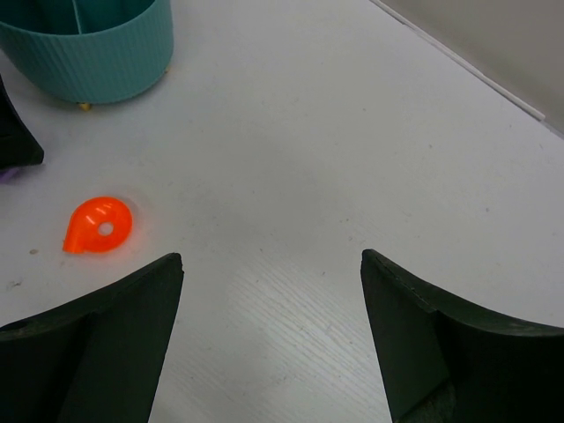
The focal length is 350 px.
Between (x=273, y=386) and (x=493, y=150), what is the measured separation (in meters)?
0.363

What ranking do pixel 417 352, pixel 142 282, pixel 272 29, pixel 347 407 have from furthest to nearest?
pixel 272 29, pixel 347 407, pixel 142 282, pixel 417 352

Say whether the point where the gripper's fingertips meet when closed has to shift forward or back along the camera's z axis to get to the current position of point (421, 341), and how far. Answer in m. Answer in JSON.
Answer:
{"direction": "back", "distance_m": 0.065}

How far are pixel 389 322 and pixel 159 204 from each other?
0.822 ft

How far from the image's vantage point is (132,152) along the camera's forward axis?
32.2 cm

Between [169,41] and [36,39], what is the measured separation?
0.109 metres

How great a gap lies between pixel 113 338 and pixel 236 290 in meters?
0.209

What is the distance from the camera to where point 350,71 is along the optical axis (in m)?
0.412

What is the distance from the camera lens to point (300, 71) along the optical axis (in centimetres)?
39.7

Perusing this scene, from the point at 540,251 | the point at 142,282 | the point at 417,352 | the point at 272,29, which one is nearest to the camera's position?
the point at 417,352

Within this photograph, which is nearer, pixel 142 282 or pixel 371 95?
pixel 142 282

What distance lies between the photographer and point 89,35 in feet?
0.808

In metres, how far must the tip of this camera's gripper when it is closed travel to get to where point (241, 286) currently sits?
0.157

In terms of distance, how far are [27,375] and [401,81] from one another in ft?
1.481

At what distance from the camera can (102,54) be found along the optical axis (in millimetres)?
264

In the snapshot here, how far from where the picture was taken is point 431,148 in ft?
1.292

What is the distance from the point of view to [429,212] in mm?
361

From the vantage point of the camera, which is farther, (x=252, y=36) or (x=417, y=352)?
(x=252, y=36)

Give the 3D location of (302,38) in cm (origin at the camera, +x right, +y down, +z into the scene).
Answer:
(2.3, -21.2, 41.7)

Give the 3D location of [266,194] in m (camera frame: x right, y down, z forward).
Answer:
(-0.017, -0.019, 0.333)

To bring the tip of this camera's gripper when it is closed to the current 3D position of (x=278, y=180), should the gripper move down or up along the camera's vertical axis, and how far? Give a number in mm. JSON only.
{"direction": "up", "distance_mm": 52}

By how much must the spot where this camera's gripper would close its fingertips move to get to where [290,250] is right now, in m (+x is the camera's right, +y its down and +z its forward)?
(0.011, 0.014, 0.168)

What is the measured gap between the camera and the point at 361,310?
1.015 ft

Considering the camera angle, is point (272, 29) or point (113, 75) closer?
point (113, 75)

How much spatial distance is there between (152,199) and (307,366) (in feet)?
0.641

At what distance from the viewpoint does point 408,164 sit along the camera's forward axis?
37.9 cm

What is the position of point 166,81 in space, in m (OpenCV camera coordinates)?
(-0.122, -0.137, 0.358)
